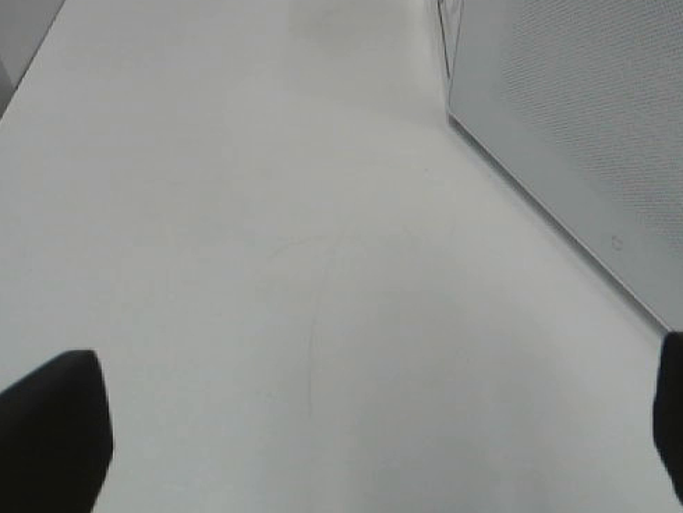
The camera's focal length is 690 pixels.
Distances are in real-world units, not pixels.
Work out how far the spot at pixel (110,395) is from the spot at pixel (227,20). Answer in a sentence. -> The segment joining the spot at pixel (110,395) and the spot at pixel (227,20) has a length of 376 mm.
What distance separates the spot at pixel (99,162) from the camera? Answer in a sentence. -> The range from the camera to the spot at pixel (99,162) is 517 mm.
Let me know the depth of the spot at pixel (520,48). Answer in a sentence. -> Relative to the camera, the spot at pixel (520,48) sits at a depth of 421 mm.
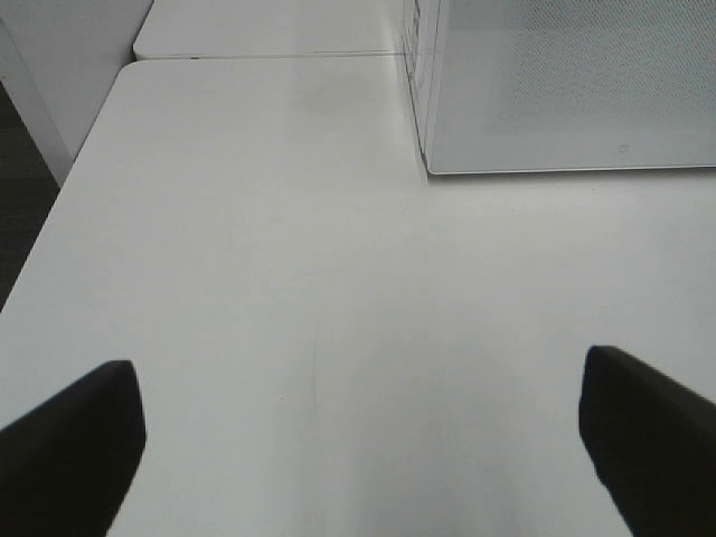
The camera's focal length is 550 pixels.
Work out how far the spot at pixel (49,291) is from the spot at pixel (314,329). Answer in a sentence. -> The segment joining the spot at pixel (49,291) and the spot at pixel (314,329) has a length of 218 mm.
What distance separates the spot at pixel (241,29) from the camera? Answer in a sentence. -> The range from the camera to the spot at pixel (241,29) is 746 mm.
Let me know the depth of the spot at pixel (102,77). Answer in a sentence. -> Relative to the camera, the spot at pixel (102,77) sits at a depth of 628 mm.
